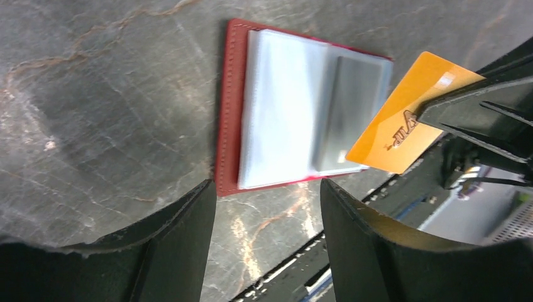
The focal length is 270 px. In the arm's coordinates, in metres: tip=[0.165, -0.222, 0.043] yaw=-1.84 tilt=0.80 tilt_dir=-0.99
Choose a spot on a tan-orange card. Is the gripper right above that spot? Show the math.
Tan-orange card: at (395, 139)
Spot straight below the gripper: (244, 171)
Error right in the image ≈ 0.099 m
Error up in the image ≈ 0.013 m
Image right, in the arm's axes = (cos(yaw), sin(yaw)) = (cos(-1.84), sin(-1.84)) = (-0.266, -0.964)
Image up, in the arm's axes = (-sin(yaw), cos(yaw)) = (0.964, -0.266)
Move = error right × image right + error up × image up = 0.099 × (-0.266, -0.964) + 0.013 × (0.964, -0.266) = (-0.014, -0.099) m
New position = tip + move = (0.165, -0.222) + (-0.014, -0.099) = (0.151, -0.321) m
Length of the move = √((-0.014)² + (-0.099)²) = 0.100 m
Lined up (within 0.02 m)? 0.100 ≥ 0.02, so no
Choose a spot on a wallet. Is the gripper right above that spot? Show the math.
Wallet: at (306, 84)
Spot straight below the gripper: (244, 171)
Error right in the image ≈ 0.047 m
Error up in the image ≈ 0.050 m
Image right, in the arm's axes = (cos(yaw), sin(yaw)) = (cos(-1.84), sin(-1.84)) = (-0.266, -0.964)
Image up, in the arm's axes = (-sin(yaw), cos(yaw)) = (0.964, -0.266)
Move = error right × image right + error up × image up = 0.047 × (-0.266, -0.964) + 0.050 × (0.964, -0.266) = (0.036, -0.059) m
New position = tip + move = (0.165, -0.222) + (0.036, -0.059) = (0.201, -0.281) m
Length of the move = √(0.036² + (-0.059)²) = 0.069 m
Lined up (within 0.02 m)? 0.069 ≥ 0.02, so no
